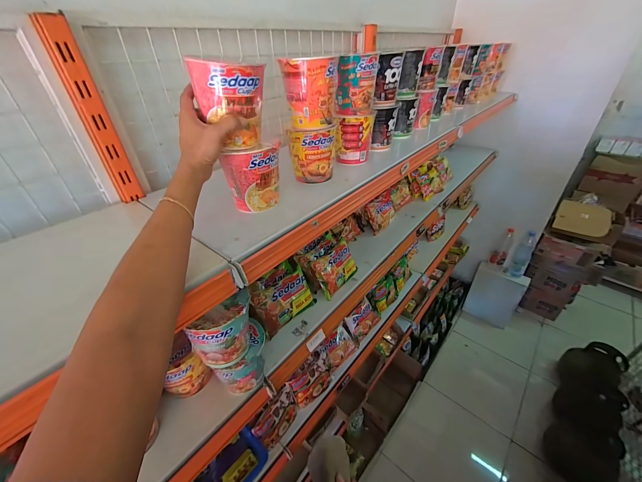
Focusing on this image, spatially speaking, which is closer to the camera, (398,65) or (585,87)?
(398,65)

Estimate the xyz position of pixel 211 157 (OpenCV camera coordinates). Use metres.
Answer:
(-0.147, -0.113, 0.365)

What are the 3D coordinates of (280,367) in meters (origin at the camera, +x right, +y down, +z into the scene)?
(-0.085, 0.266, 0.571)

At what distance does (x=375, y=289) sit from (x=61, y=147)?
1.002 metres

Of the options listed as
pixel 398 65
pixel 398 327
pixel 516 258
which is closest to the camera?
pixel 398 65

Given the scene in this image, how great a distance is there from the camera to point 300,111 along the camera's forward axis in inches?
19.28

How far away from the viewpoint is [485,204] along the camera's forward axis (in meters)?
2.097

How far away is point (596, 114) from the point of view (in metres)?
1.437

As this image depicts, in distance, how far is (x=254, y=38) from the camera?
0.676 metres

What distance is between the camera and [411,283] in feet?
4.100

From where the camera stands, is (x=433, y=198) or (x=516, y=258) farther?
(x=516, y=258)

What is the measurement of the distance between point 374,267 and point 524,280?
1.805 metres

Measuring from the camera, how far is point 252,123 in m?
0.399

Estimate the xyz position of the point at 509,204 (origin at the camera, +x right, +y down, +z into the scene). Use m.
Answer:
(1.362, -0.266, 1.959)

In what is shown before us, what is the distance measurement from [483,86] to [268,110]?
1.175 metres

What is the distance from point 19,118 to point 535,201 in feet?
7.805

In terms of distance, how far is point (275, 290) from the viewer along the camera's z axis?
623mm

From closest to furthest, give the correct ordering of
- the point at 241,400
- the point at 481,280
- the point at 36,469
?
the point at 36,469 < the point at 241,400 < the point at 481,280

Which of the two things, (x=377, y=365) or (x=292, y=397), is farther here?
(x=377, y=365)

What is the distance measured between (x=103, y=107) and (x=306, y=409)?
894 mm

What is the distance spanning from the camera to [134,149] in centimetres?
56.2

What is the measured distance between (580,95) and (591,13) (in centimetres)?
39.0

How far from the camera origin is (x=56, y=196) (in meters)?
0.496
